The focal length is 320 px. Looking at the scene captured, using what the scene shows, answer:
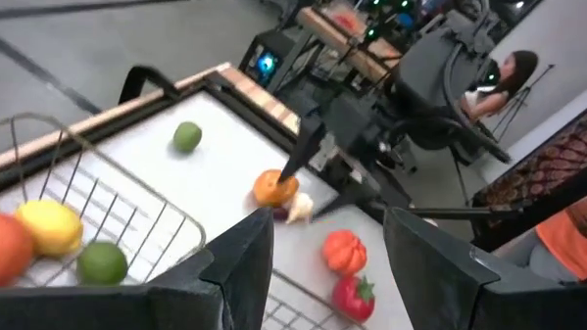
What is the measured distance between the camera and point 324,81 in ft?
9.40

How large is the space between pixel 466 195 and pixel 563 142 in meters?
1.12

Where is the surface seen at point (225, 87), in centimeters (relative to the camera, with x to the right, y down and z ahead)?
(-16.1, -18.4, 76.2)

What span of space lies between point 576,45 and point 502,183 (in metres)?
2.33

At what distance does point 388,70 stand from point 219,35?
69.27 inches

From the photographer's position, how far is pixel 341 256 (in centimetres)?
54.3

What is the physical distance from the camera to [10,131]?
1310 millimetres

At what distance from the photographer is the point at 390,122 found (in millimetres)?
308

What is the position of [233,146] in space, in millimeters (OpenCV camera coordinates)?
(-123, -38, 658)

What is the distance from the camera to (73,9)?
2.08 m

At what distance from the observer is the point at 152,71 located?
1.986 ft

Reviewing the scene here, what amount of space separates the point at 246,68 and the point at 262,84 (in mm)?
169

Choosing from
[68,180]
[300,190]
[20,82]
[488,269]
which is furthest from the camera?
[20,82]

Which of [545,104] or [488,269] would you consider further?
[545,104]

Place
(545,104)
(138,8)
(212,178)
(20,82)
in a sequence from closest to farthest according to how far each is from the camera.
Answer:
1. (212,178)
2. (20,82)
3. (138,8)
4. (545,104)

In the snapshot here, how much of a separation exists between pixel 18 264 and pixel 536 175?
3.52 meters

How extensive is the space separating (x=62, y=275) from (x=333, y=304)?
366 millimetres

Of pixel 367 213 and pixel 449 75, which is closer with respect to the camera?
pixel 449 75

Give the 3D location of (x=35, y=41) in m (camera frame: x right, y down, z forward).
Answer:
(-1.380, -0.661, 1.719)

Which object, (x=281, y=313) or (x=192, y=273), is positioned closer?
(x=192, y=273)

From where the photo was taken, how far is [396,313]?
23.24 inches

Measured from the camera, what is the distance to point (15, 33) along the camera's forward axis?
5.514 feet

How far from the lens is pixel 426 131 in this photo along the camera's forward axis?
0.33 m
